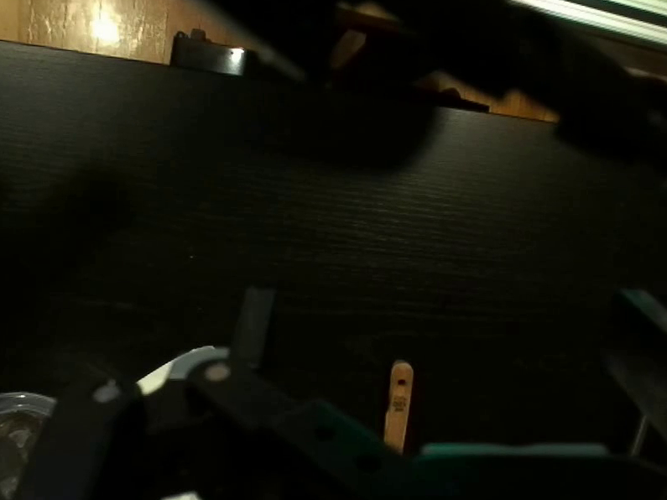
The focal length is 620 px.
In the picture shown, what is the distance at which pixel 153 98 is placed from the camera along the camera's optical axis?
1.828ft

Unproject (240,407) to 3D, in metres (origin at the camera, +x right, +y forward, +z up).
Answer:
(-0.016, 0.104, -0.027)

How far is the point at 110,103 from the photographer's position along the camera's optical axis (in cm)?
55.1

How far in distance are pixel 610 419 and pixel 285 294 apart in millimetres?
376

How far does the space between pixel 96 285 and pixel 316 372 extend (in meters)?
0.225

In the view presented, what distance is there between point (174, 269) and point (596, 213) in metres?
0.430

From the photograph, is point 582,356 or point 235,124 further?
point 582,356

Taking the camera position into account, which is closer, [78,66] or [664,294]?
[78,66]

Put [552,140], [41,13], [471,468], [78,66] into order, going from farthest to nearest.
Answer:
[41,13] → [552,140] → [78,66] → [471,468]

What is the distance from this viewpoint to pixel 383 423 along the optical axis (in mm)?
625

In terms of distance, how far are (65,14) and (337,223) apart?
40.22 inches

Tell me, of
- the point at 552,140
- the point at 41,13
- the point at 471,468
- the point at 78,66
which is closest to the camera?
the point at 471,468

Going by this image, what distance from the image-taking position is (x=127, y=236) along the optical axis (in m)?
0.567

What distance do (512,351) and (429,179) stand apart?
198 mm

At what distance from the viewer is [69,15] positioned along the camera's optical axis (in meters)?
1.300

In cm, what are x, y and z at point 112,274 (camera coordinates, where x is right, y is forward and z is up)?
(-20.5, 56.8, -2.3)

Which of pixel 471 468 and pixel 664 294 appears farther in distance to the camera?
pixel 664 294

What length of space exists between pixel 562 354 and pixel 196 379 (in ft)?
1.986

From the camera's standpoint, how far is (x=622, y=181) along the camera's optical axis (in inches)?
25.23

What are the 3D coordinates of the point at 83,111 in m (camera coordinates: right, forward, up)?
(-0.224, 0.548, 0.125)

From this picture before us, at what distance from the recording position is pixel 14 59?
1.751 feet

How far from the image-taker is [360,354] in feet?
2.015

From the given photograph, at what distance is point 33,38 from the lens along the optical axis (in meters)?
1.296
